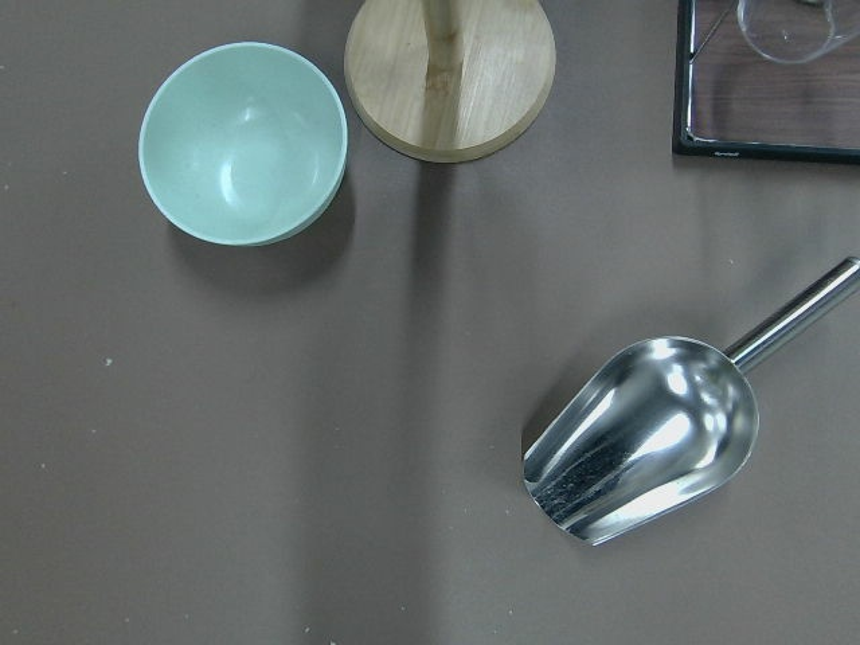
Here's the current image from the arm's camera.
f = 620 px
(1) What's the actual width across the pale green bowl?
Solution: 13.4 cm
(2) At what distance from the camera does the pale green bowl appear?
Solution: 44.2 cm
